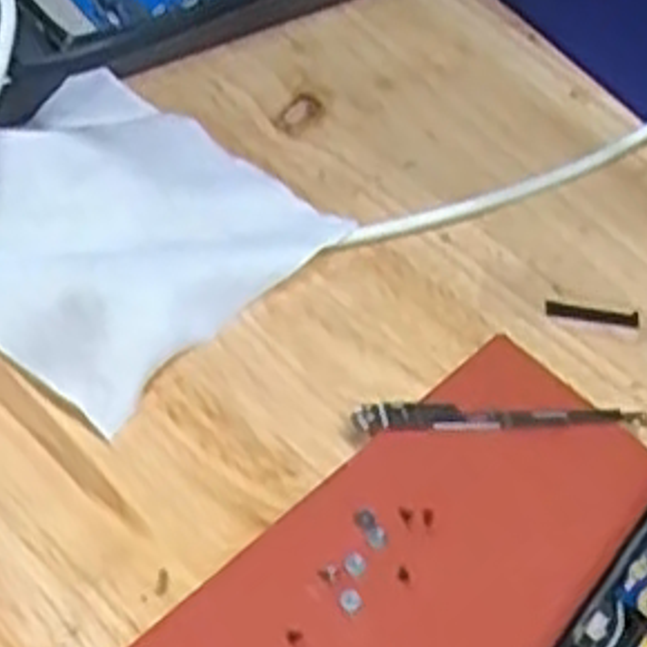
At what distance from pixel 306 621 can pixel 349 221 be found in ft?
0.364

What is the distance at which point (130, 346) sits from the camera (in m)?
0.281

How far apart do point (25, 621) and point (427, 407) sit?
0.098 m

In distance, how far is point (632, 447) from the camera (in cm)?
28.6

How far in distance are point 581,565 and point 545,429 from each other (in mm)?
35

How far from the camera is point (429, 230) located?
32.5cm

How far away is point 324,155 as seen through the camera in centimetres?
33.7

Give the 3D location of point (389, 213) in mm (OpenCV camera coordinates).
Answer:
(17, -28, 331)

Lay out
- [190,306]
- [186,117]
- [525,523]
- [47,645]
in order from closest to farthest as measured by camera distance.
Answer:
[47,645], [525,523], [190,306], [186,117]

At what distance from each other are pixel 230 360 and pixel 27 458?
54mm

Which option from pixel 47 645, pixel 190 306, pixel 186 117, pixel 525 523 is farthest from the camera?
pixel 186 117

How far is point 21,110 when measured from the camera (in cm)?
31.3

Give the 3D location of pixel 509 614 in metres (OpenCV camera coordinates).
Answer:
(0.037, 0.058, 0.253)

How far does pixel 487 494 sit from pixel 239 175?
10.7 centimetres

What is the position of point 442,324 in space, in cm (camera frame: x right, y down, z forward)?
(2.9, 0.0, 30.7)

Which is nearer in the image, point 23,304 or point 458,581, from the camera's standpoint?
point 458,581

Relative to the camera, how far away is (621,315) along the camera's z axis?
0.319 m

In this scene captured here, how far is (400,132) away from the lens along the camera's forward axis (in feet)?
1.143

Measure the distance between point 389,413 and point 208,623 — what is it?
0.214 feet

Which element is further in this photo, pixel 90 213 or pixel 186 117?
pixel 186 117

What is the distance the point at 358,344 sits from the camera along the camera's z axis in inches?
11.78

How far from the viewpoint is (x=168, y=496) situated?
0.264 metres

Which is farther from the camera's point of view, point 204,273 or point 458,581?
point 204,273
